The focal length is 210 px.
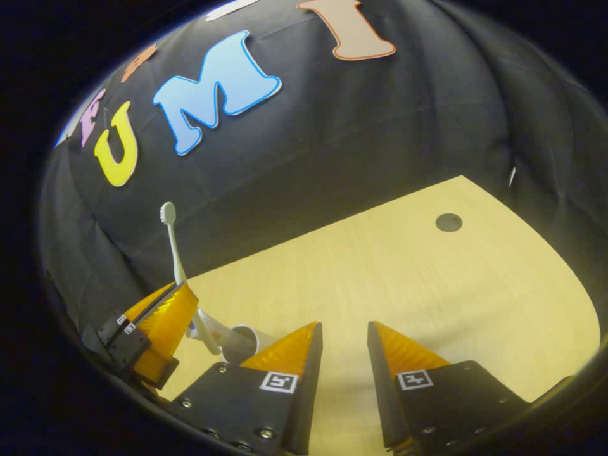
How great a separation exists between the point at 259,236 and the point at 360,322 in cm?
43.6

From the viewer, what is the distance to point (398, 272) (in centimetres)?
30.6

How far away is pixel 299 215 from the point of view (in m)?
0.562

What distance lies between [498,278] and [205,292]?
692 millimetres

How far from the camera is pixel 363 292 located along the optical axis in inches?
12.17

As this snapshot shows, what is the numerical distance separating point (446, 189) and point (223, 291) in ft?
2.142

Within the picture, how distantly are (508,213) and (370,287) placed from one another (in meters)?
0.341

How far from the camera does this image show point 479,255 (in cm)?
24.1

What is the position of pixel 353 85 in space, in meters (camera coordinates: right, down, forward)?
(0.087, -0.360, 0.335)

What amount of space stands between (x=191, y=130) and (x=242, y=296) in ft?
1.655

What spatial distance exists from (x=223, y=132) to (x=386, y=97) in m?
0.396

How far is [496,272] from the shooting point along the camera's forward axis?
200 millimetres

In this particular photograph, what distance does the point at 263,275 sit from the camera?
0.472 meters

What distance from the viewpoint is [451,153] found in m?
0.405

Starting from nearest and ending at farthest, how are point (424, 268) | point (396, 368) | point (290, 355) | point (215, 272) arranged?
point (396, 368) < point (290, 355) < point (424, 268) < point (215, 272)

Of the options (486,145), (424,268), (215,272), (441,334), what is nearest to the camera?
(441,334)

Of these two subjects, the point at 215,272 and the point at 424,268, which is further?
the point at 215,272

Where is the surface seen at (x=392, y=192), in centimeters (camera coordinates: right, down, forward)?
(23.7, -11.2, 50.3)

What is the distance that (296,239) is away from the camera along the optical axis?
1.757ft

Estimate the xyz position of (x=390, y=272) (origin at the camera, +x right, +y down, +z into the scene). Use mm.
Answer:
(145, 86, 315)

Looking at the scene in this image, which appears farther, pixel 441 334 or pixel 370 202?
pixel 370 202

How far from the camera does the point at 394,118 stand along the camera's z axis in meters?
0.375

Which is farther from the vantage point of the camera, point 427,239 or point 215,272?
point 215,272
